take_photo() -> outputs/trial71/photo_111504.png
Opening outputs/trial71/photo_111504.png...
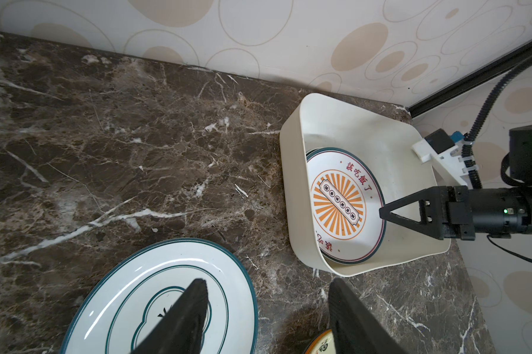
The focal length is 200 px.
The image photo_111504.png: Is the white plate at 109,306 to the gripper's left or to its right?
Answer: left
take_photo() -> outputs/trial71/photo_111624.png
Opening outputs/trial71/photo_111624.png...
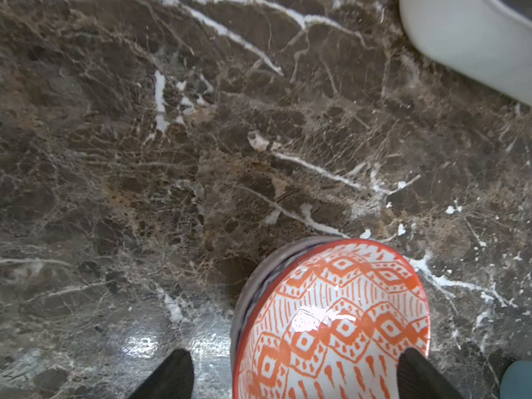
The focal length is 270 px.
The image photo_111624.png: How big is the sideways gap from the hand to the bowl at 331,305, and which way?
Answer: 2.5 cm right
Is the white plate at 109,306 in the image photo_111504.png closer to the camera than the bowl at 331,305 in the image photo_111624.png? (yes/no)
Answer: no
